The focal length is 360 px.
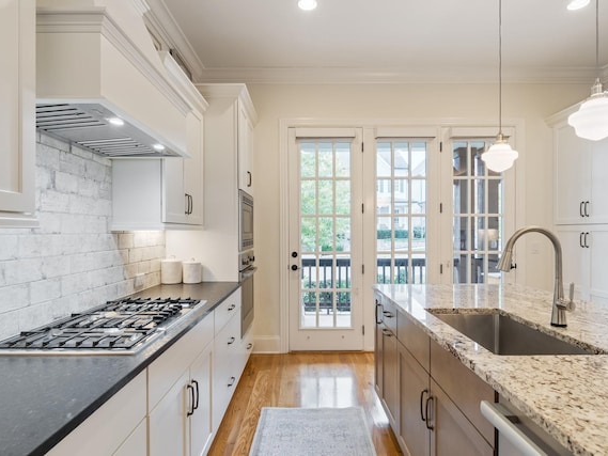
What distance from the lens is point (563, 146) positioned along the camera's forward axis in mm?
3537

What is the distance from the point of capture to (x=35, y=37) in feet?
3.92

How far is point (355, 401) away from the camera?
2.67 metres

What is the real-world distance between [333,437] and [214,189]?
2001mm

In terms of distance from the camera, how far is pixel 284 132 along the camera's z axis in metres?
3.65

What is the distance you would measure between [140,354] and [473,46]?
354 cm

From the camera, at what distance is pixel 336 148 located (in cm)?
372

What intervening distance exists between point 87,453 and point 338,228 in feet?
9.93

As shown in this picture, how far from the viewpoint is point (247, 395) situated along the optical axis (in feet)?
9.06

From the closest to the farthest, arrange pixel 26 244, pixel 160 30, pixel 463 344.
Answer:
pixel 463 344 < pixel 26 244 < pixel 160 30

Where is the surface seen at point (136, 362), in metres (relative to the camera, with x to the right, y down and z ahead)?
(-0.54, 0.43, 1.15)

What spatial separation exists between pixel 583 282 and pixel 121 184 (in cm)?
397

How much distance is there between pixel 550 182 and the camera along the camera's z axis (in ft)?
12.2

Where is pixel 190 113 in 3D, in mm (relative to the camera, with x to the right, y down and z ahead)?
(-832, -839, 2619)

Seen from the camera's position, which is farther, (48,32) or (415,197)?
(415,197)

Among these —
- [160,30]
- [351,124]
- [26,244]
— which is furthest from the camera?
[351,124]

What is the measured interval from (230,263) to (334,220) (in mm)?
1273

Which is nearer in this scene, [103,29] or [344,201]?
[103,29]

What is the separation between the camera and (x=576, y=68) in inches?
143

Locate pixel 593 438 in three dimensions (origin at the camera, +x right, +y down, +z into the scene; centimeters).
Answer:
(54, 39, 66)

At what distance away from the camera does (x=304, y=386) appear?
9.59ft

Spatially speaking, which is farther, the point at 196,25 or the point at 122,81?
the point at 196,25

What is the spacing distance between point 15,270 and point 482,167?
387cm
